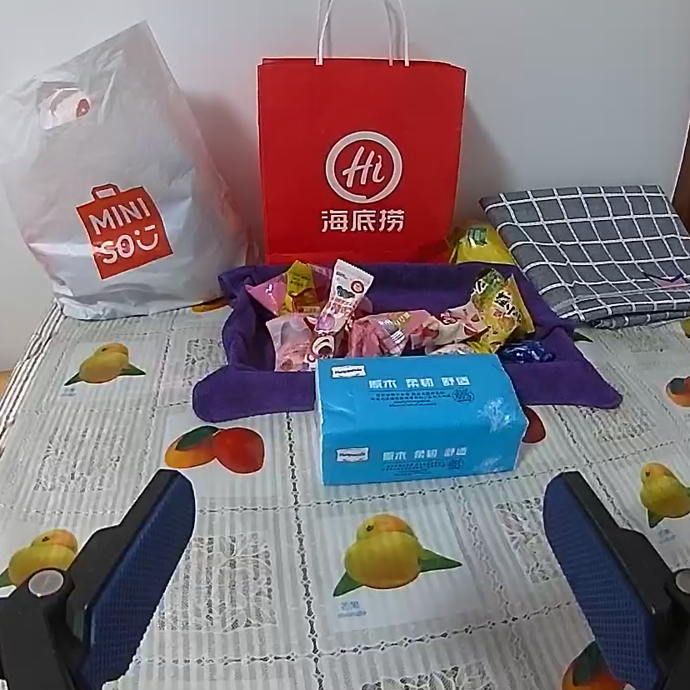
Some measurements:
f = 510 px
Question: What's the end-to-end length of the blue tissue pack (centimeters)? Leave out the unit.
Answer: 14.9

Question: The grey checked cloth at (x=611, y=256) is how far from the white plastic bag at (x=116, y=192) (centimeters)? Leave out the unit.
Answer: 62.5

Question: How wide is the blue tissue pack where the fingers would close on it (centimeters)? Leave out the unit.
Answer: 9.7

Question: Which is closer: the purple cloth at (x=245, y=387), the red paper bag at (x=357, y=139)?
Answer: purple cloth

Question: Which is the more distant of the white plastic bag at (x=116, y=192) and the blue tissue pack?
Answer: white plastic bag

